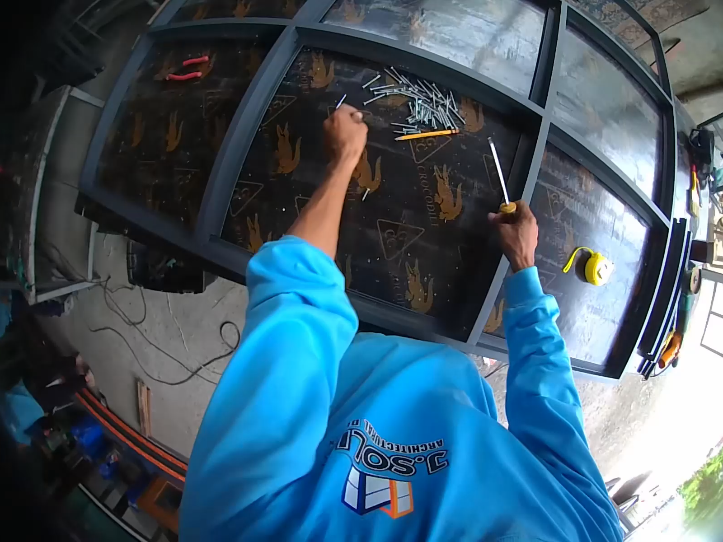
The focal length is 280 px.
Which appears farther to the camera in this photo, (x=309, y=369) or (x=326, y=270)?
(x=326, y=270)

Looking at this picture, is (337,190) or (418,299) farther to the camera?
(418,299)

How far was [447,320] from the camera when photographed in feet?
1.767

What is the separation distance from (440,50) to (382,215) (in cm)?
40.9

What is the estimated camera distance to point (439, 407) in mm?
284

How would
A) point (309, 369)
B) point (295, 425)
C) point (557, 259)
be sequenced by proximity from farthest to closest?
point (557, 259) > point (309, 369) > point (295, 425)

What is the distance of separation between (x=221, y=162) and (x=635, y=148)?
42.39 inches

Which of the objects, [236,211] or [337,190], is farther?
[236,211]

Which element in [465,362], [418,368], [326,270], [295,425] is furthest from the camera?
[465,362]

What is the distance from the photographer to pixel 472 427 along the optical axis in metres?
0.248

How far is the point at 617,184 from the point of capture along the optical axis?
453mm

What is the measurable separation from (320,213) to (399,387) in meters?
0.228

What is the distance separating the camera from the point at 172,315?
1367mm

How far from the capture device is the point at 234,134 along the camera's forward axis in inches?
18.20

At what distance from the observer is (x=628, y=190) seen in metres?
0.453

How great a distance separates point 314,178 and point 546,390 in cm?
53.0

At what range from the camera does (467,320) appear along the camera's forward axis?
530 mm

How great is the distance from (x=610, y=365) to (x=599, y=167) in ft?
1.881

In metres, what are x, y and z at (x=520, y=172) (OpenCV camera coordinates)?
(0.327, -0.209, 0.484)

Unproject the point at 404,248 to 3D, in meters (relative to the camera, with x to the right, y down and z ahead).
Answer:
(0.082, -0.044, 0.527)

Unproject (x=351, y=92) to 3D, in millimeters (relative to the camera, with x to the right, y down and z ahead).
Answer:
(-32, -361, 478)

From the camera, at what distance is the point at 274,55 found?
432 mm

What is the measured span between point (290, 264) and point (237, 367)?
113mm
